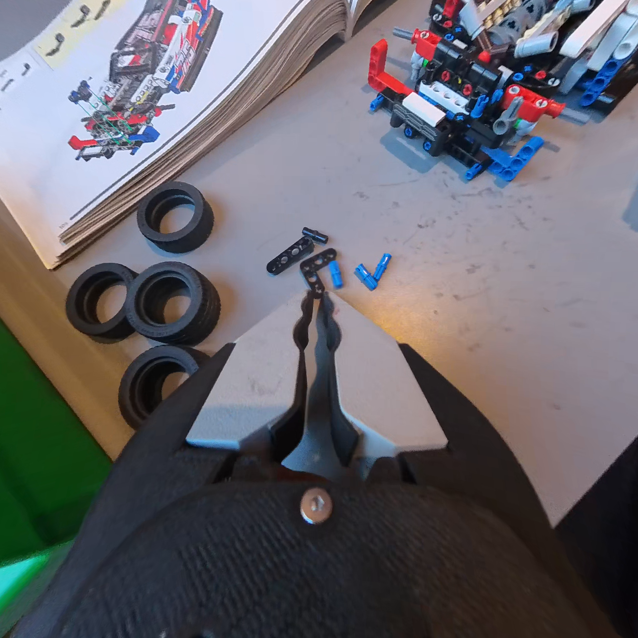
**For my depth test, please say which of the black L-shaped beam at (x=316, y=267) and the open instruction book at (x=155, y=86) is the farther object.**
the open instruction book

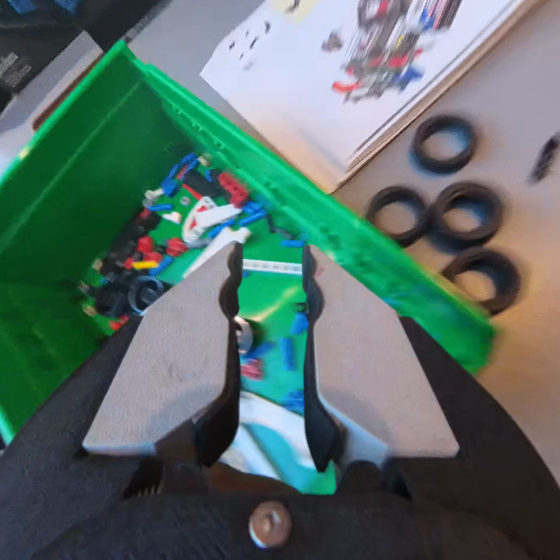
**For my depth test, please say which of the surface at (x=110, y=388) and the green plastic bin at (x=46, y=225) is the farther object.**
the green plastic bin at (x=46, y=225)

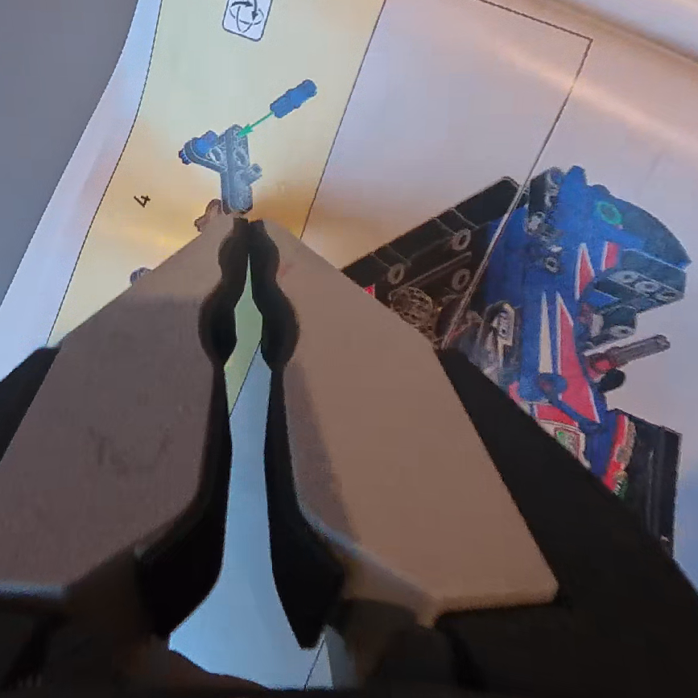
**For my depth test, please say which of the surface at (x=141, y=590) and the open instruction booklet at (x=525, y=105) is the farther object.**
the open instruction booklet at (x=525, y=105)

